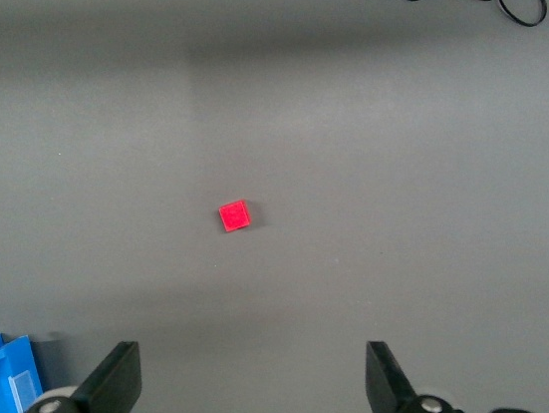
Out of the spot at column 368, row 364 and the spot at column 454, row 364, closest to the camera is the spot at column 368, row 364.
Along the camera's viewing axis, the spot at column 370, row 137 is 591 mm out.
In this image, the depth of the spot at column 447, row 2 is roughly 574 mm.
As far as I can tell, the spot at column 157, row 81 is 582 mm from the camera.
The estimated distance from the spot at column 30, row 239 to the spot at column 370, row 137 is 556 mm.
The spot at column 30, row 239 sits 602 mm from the camera.
